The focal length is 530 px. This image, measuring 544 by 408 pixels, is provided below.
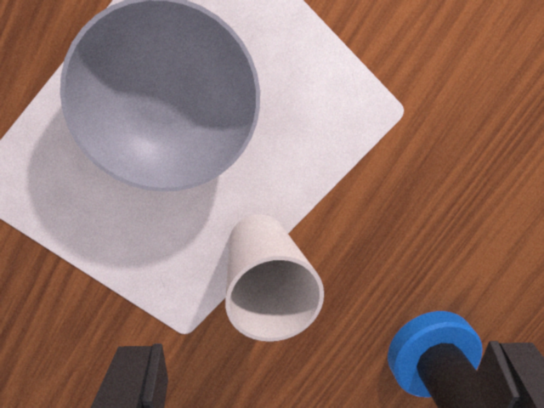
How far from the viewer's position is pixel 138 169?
38.1 centimetres

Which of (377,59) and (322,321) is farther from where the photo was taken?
(322,321)

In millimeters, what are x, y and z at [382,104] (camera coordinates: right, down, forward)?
(88, -79, 421)

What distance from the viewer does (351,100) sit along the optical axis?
416 mm

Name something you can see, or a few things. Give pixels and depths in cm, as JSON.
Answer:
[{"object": "bowl", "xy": [160, 93], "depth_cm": 38.6}, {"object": "cup", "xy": [269, 286], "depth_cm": 42.9}]

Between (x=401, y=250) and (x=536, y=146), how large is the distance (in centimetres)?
14.6

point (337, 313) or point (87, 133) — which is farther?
point (337, 313)

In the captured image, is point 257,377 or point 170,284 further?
point 257,377

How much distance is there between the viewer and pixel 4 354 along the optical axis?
1.493 feet

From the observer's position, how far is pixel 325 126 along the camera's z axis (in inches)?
16.55

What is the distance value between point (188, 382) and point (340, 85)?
0.30 m

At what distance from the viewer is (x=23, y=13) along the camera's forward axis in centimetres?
35.6

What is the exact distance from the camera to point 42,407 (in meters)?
0.48

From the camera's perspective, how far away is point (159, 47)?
374 mm

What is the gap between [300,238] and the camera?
457 mm

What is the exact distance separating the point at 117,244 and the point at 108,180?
0.182 ft

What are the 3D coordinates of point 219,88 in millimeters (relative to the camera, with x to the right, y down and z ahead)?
(-38, -84, 388)

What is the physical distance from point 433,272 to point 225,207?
20.7 cm
